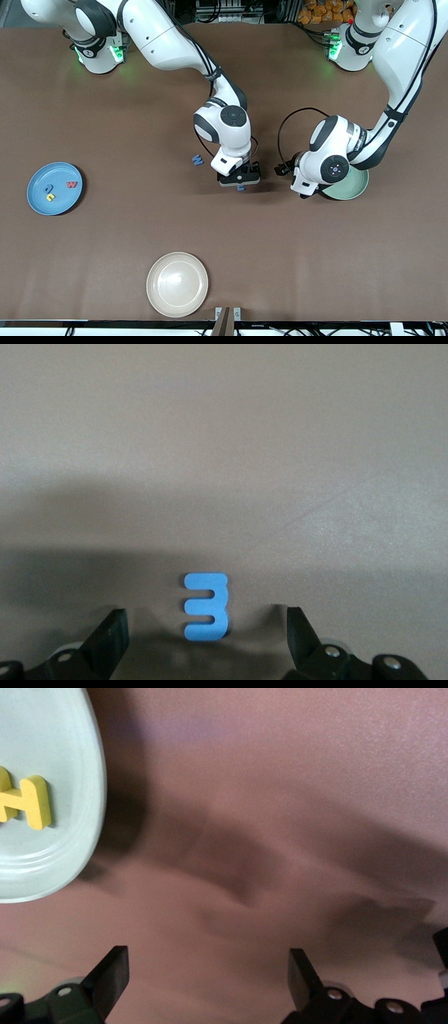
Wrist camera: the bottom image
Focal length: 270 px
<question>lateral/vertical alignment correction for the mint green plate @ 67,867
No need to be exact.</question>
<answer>It needs 90mm left and 56mm up.</answer>
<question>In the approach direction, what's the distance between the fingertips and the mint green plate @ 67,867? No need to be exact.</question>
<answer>11mm forward.</answer>
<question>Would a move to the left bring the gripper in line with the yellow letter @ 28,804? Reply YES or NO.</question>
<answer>YES</answer>
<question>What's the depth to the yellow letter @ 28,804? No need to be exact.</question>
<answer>That's 153mm.</answer>
